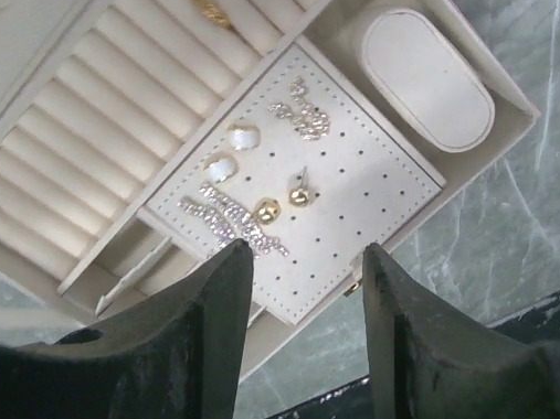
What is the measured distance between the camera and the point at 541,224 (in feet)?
1.035

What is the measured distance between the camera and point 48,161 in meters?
0.226

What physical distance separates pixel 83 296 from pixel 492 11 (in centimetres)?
27.0

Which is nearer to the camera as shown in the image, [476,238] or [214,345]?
[214,345]

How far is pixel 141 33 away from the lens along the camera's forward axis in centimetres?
20.3

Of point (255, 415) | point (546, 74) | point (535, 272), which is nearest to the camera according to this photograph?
point (546, 74)

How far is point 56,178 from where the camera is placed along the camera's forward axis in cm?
22.9

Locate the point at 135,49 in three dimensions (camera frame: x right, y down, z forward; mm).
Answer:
(-61, -68, 206)

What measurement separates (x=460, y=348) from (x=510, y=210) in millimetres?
277

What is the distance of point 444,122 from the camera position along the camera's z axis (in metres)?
0.200

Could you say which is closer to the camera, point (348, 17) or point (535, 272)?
point (348, 17)

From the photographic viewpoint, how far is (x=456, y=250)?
324 mm

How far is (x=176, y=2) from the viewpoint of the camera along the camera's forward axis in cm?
19.7

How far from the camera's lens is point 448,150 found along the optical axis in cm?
20.4

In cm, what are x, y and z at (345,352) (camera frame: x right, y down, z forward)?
(5.0, 10.8, 36.2)

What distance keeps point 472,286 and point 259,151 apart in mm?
208

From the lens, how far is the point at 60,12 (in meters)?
0.189

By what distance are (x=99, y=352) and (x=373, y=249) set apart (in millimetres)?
83

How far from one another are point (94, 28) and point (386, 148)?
134 mm

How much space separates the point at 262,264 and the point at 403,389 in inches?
6.58

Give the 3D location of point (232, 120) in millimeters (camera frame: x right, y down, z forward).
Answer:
(-20, -39, 211)

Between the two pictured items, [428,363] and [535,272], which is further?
[535,272]

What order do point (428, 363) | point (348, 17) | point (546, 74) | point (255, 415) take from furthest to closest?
point (255, 415) > point (546, 74) > point (348, 17) > point (428, 363)
